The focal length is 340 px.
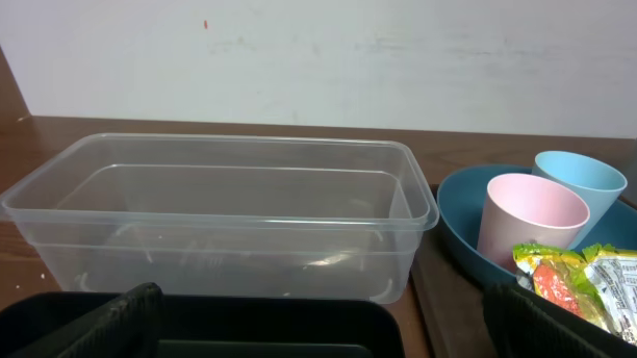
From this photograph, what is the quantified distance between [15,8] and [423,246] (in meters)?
0.686

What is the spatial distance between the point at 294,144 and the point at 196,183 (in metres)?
0.114

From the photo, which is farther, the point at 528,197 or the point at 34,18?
the point at 34,18

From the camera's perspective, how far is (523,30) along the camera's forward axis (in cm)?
51.2

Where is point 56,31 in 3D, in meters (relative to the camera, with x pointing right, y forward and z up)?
(-0.416, 0.542, 0.234)

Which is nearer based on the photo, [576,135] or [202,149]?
[202,149]

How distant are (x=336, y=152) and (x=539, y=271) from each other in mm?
197

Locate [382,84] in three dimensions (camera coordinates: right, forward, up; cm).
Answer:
(10.7, 56.2, 15.7)

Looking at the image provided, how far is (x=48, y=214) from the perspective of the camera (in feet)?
0.755

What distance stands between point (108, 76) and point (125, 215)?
0.458 meters

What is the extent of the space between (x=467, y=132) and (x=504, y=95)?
0.084 metres

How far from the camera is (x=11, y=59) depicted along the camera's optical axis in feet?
1.862

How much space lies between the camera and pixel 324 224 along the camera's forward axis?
22.9 centimetres

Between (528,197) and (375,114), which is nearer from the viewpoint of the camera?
(528,197)

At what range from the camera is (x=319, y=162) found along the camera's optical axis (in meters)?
0.347

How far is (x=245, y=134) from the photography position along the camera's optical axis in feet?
1.885

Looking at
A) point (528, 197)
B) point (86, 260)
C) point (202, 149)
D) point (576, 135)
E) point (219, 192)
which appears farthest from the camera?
point (576, 135)

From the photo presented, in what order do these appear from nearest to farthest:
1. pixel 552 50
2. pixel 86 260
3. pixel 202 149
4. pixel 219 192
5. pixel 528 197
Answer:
pixel 86 260, pixel 528 197, pixel 202 149, pixel 219 192, pixel 552 50

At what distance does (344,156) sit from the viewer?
343 millimetres

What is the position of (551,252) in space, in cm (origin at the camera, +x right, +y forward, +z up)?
(16.9, 24.0, -5.3)

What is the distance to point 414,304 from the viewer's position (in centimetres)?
28.8

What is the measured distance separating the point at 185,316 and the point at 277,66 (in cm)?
41.9

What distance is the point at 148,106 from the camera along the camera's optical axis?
0.601 m
